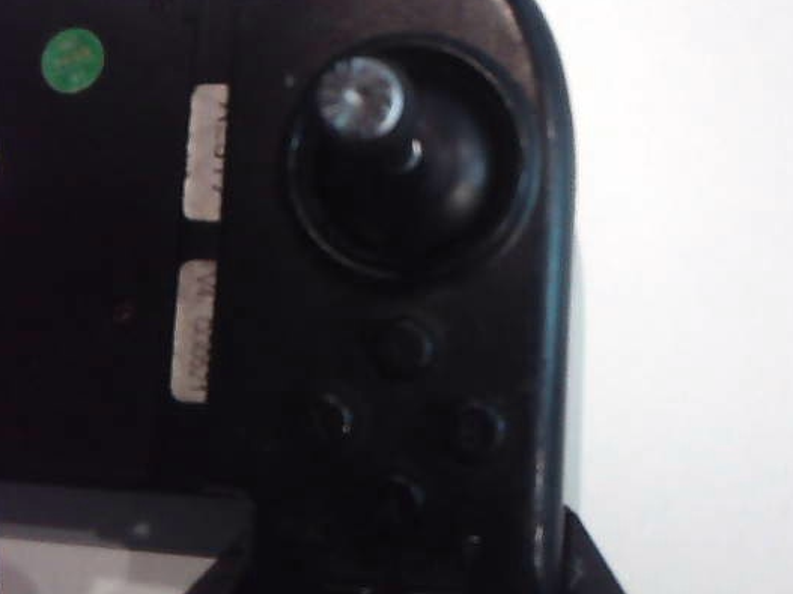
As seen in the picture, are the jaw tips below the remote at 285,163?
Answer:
Yes.
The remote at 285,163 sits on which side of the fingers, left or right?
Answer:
Left!
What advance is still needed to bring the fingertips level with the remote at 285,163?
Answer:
Looks like 0.7 in.
